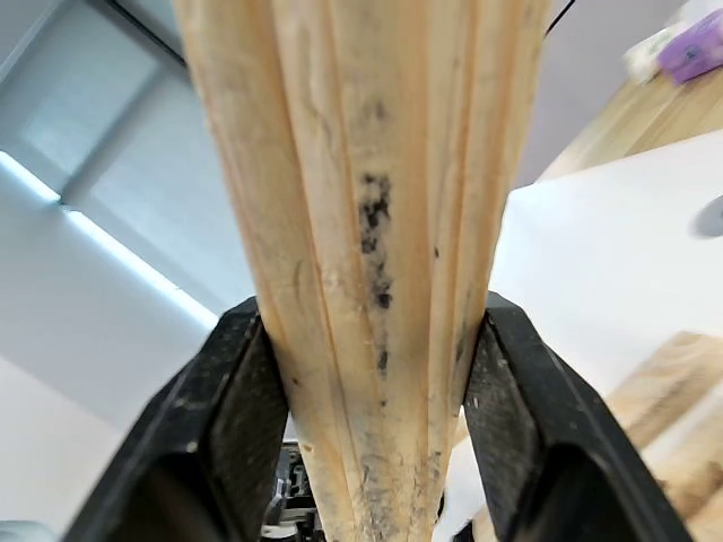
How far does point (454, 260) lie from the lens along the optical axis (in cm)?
6.1

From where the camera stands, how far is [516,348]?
2.48 inches

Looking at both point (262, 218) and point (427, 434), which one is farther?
point (427, 434)

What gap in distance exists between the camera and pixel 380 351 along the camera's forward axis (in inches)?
2.62

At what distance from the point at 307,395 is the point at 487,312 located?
0.043 m

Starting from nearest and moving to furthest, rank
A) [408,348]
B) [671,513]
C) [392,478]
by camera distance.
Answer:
1. [671,513]
2. [408,348]
3. [392,478]

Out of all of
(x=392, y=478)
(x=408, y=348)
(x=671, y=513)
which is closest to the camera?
(x=671, y=513)

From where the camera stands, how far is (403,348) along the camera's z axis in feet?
0.219

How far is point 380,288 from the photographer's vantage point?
0.197 feet

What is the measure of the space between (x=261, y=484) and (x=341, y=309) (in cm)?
3.9

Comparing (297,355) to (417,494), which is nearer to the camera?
(297,355)

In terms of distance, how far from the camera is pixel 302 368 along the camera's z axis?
7.1 cm

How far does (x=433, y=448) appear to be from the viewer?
0.088 m

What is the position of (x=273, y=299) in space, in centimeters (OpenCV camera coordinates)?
(-1.7, 0.3, 6.3)

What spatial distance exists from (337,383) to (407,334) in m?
0.019

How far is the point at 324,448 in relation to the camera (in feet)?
0.288

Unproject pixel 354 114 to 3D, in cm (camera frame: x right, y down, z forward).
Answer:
(-0.2, -2.5, 5.1)

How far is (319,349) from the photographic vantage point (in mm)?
67

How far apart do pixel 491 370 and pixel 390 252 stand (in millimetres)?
31

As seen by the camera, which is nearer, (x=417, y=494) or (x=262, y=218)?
(x=262, y=218)

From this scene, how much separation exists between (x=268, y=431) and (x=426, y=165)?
0.060m

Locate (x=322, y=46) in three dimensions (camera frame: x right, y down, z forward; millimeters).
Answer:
(-6, -32, 47)

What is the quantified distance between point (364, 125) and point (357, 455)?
0.076m
